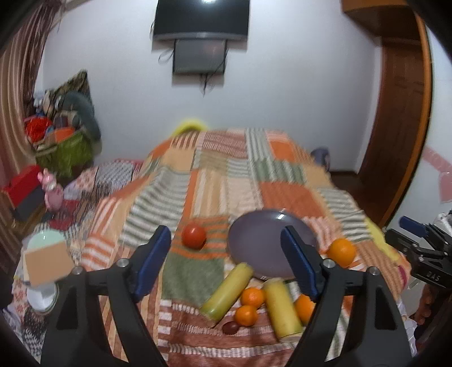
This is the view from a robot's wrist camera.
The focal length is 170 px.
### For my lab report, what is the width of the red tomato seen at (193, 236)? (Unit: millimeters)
about 49 millimeters

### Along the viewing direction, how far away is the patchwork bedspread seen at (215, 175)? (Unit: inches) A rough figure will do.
about 21 inches

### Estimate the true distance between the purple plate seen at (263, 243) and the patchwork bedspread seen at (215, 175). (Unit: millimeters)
about 263 millimeters

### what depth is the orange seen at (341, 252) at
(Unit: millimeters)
about 260 millimeters

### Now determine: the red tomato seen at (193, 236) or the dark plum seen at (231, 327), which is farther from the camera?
the red tomato

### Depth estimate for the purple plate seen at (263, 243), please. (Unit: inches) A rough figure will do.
about 13 inches

